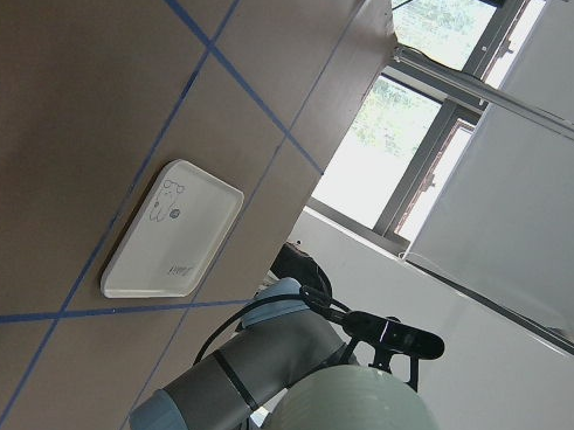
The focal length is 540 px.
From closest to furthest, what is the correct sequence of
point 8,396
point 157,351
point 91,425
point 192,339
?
1. point 8,396
2. point 91,425
3. point 157,351
4. point 192,339

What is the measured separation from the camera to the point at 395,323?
47.8 cm

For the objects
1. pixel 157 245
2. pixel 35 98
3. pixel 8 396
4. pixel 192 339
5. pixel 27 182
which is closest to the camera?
pixel 35 98

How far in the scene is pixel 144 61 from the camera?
615 millimetres

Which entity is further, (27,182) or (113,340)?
(113,340)

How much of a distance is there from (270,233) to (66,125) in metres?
0.786

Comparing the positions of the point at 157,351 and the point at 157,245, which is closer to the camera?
the point at 157,245

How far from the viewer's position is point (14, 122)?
50.4 cm

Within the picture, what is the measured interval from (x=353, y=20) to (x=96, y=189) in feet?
2.181

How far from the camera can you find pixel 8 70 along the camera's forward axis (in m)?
0.472

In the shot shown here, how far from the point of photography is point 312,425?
0.510 ft

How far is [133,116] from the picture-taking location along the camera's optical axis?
0.646 metres

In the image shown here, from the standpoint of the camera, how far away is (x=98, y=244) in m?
0.713

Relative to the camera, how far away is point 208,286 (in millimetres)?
1131

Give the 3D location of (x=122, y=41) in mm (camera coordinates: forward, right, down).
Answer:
(570, -166, -175)

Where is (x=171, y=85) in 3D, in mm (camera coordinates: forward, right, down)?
(680, -140, -157)

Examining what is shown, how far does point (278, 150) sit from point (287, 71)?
0.607ft

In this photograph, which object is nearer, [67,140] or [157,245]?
[67,140]

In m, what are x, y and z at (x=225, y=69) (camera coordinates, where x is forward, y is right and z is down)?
(0.768, -0.085, -0.201)

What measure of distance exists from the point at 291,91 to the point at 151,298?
44.2cm

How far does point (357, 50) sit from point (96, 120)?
74.8cm

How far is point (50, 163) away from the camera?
568 millimetres
